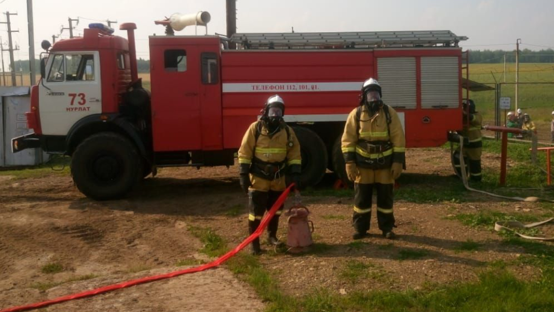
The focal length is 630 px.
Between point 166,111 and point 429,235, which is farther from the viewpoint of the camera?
point 166,111

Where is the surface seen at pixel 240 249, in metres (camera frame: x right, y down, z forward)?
(-0.42, 1.07, 7.18)

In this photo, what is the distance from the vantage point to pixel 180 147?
1123cm

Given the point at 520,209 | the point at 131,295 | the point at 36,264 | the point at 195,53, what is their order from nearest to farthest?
1. the point at 131,295
2. the point at 36,264
3. the point at 520,209
4. the point at 195,53

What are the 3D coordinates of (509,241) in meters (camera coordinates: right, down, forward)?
(2.73, 1.00, 7.38)

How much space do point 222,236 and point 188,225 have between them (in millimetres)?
1091

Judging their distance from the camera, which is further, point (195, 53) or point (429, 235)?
point (195, 53)

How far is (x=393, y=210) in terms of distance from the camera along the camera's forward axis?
8609mm

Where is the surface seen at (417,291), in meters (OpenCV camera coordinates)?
(1.31, 1.25, 5.83)

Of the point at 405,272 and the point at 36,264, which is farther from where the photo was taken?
the point at 36,264

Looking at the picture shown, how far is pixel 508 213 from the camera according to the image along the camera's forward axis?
912 cm

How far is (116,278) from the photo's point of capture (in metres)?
6.59

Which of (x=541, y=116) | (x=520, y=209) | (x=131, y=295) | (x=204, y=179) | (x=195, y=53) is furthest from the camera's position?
(x=541, y=116)

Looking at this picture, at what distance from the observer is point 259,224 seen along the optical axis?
751 centimetres

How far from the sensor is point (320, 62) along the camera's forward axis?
1126 cm

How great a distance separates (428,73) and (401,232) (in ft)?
14.4

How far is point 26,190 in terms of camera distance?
1286 cm

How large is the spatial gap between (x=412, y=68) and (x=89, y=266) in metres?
6.82

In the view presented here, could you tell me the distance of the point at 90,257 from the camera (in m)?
7.89

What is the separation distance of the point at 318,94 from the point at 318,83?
193mm

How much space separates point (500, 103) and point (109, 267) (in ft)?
52.4

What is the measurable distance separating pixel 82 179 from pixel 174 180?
2.89 m

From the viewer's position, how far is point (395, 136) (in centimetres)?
757
